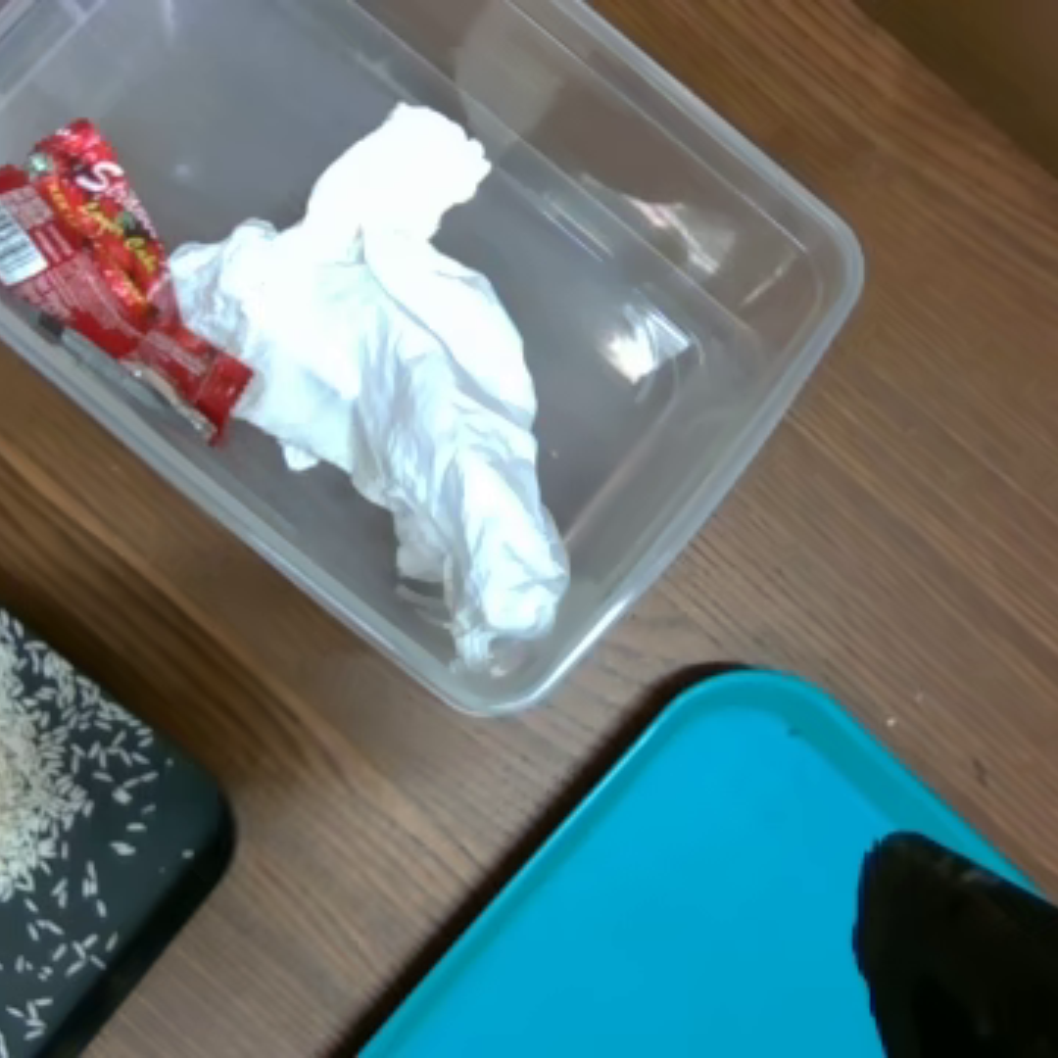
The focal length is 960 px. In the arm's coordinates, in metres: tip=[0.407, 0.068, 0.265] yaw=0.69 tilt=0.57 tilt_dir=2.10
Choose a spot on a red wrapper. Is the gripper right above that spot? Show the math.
Red wrapper: at (57, 218)
Spot straight below the gripper: (333, 698)
Gap right in the image ≈ -0.105 m
Gap up in the image ≈ 0.176 m
Image right, in the arm's axes = (cos(yaw), sin(yaw)) = (cos(0.69), sin(0.69)) = (0.771, 0.637)
Image up, in the arm's axes = (-sin(yaw), cos(yaw)) = (-0.637, 0.771)
Move = gap right * image right + gap up * image up = -0.105 * (0.771, 0.637) + 0.176 * (-0.637, 0.771) = (-0.193, 0.069) m
Target = tip + move = (0.407, 0.068) + (-0.193, 0.069) = (0.214, 0.137) m
Length of the move = sqrt((-0.193)^2 + 0.069^2) = 0.205 m
Lined up (within 0.02 m)? 0.205 >= 0.02, so no
